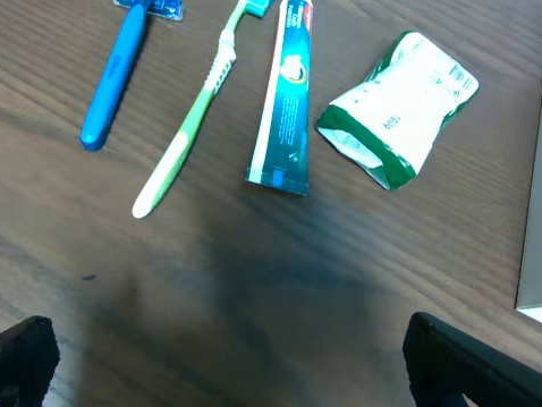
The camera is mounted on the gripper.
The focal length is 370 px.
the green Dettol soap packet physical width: 0.046 m
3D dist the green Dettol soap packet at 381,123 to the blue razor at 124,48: 0.142 m
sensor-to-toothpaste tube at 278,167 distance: 0.191 m
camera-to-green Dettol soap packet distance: 0.183 m
